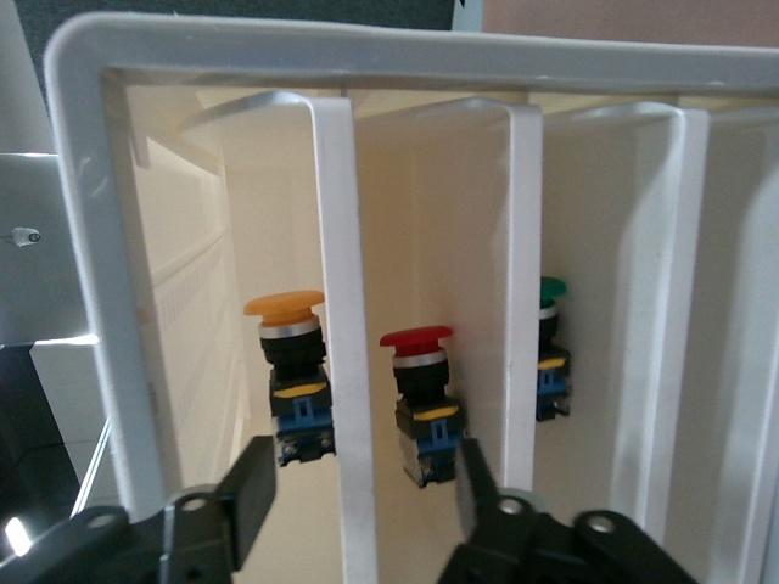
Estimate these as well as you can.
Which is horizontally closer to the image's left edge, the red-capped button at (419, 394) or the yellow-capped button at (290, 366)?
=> the yellow-capped button
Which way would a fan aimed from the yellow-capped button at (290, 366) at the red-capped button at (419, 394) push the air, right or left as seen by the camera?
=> right
